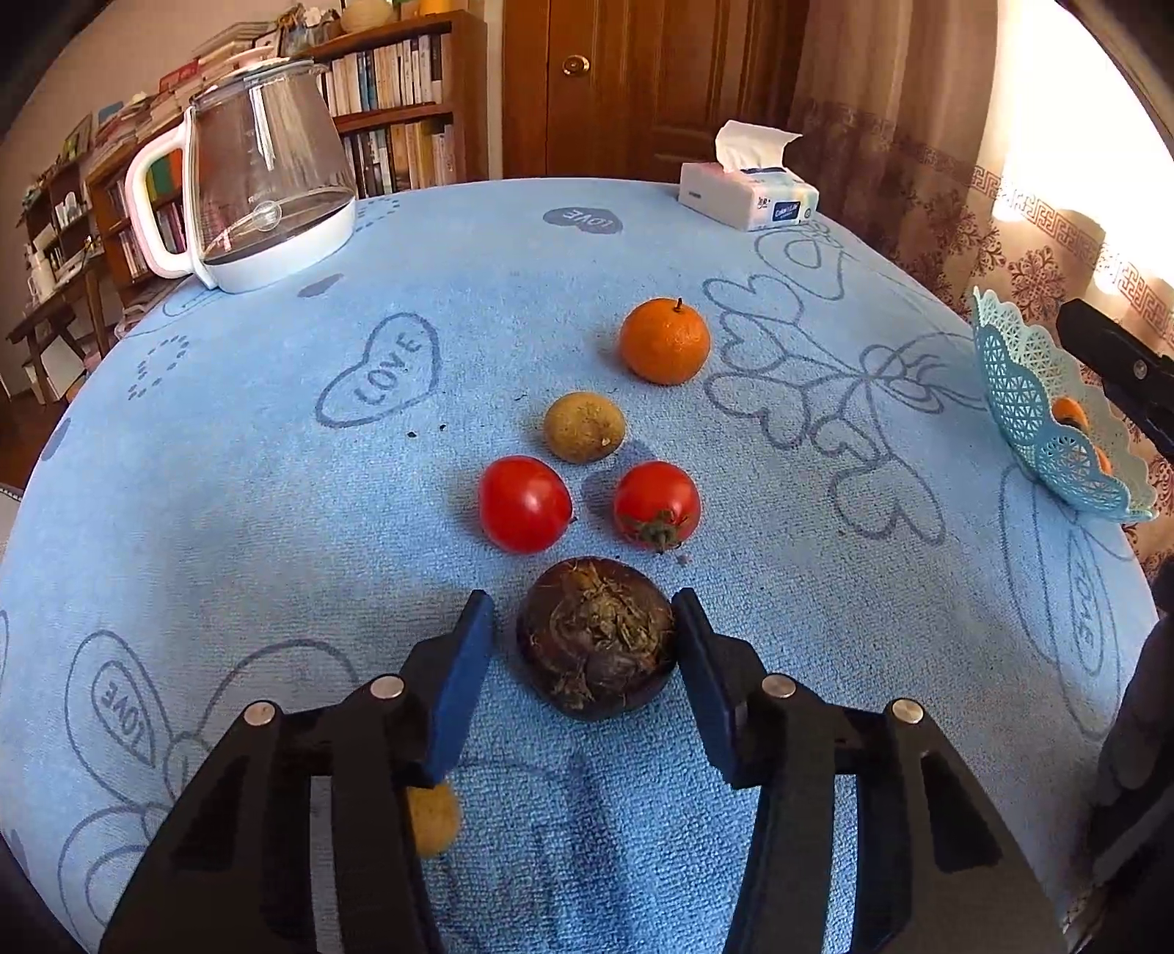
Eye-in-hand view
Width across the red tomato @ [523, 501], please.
2.7 centimetres
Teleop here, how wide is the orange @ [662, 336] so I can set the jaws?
3.8 centimetres
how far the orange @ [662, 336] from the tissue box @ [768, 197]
29.2 centimetres
